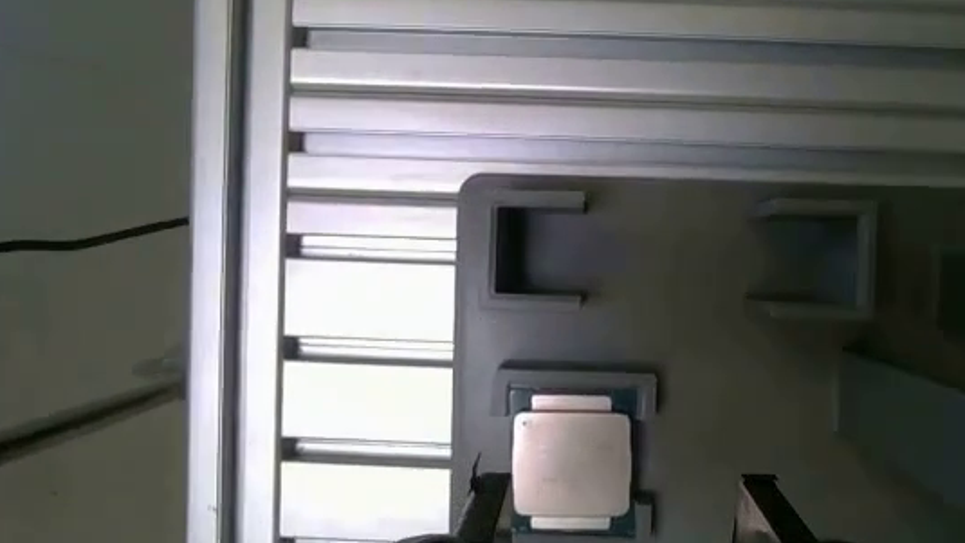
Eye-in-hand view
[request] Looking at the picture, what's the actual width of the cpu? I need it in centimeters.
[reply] 4.3
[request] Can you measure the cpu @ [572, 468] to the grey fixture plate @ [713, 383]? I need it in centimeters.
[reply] 6.1
